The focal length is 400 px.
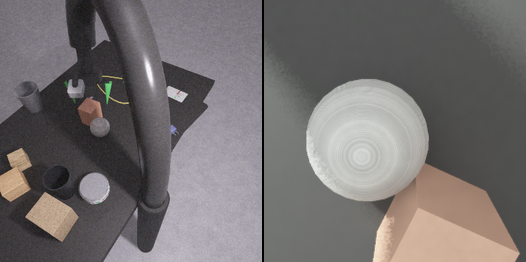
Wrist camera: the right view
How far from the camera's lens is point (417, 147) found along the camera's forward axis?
0.200m

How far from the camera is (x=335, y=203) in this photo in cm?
26.5

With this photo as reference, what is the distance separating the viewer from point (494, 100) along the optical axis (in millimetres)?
247

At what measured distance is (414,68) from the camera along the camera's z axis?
244mm

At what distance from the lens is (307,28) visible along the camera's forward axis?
24.0cm

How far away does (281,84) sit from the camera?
0.248m

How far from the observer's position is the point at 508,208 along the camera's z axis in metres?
0.263

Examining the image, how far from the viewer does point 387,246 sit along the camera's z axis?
21.0 cm
